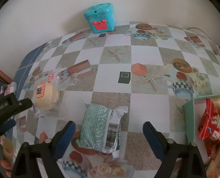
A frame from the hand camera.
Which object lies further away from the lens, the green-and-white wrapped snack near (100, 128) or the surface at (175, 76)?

surface at (175, 76)

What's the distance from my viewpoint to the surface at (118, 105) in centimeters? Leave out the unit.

14.5

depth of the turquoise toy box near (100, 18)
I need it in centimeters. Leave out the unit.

20.3

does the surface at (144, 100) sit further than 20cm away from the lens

no

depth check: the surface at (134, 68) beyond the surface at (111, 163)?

yes

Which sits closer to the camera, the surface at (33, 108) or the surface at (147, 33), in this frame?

surface at (33, 108)

